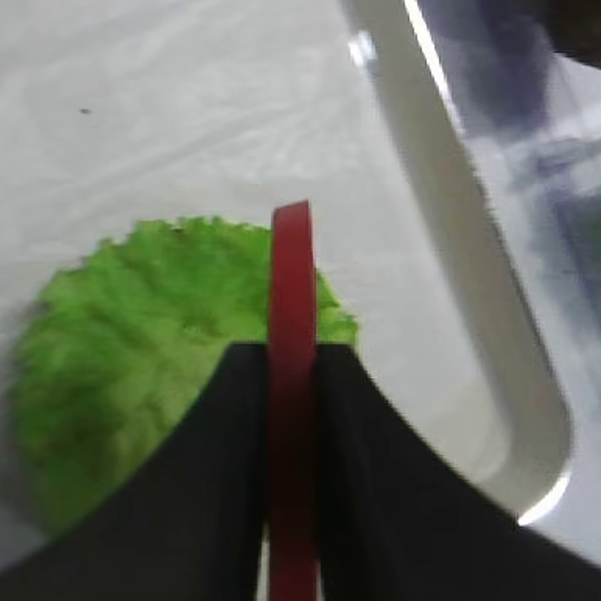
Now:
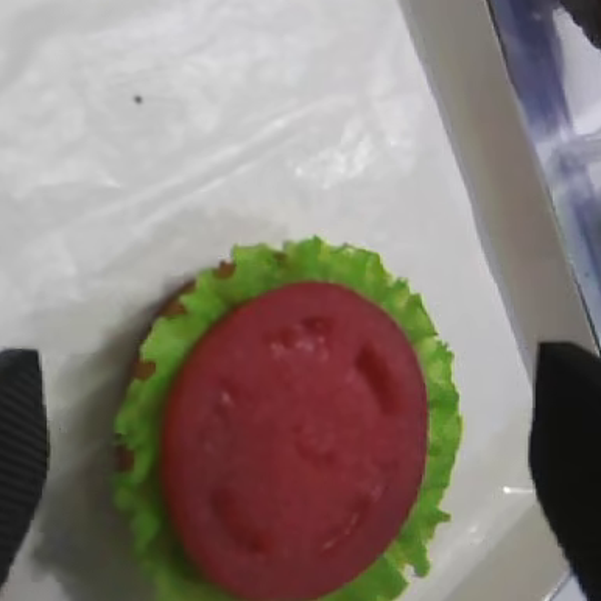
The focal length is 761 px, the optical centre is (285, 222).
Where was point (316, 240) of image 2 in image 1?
[216, 219]
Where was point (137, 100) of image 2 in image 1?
[84, 112]
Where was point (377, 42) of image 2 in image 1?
[316, 55]
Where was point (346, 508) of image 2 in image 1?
hidden
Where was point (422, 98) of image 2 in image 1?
[364, 103]
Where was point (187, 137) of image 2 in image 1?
[124, 138]
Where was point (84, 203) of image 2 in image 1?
[33, 188]
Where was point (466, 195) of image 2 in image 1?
[413, 190]
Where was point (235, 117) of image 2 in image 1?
[170, 121]
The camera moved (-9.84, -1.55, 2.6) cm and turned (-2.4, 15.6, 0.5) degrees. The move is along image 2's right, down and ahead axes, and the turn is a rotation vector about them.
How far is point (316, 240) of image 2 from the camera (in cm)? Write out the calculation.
In image 1: (216, 219)
Lens distortion: small
Without the rotation = (216, 219) rotated by (2.4, -15.6, -0.5) degrees = (-4, 187)
Parallax in x = -4 − 316 = -320 px
Pixels from centre = -4 − 285 = -289 px
Depth = (focal length × move right − pixels from centre × move ahead) ÷ parallax = (761 × (-9.84) − (-289) × 2.6) ÷ (-320) = (-7488.24 − (-751.4)) ÷ (-320) = -6736.84 ÷ (-320) = 21.1 cm
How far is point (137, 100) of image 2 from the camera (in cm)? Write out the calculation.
In image 1: (84, 112)
Lens distortion: small
Without the rotation = (84, 112) rotated by (2.4, -15.6, -0.5) degrees = (-165, 67)
Parallax in x = -165 − 137 = -302 px
Pixels from centre = -165 − 285 = -450 px
Depth = (focal length × move right − pixels from centre × move ahead) ÷ parallax = (761 × (-9.84) − (-450) × 2.6) ÷ (-302) = (-7488.24 − (-1170)) ÷ (-302) = -6318.24 ÷ (-302) = 20.9 cm
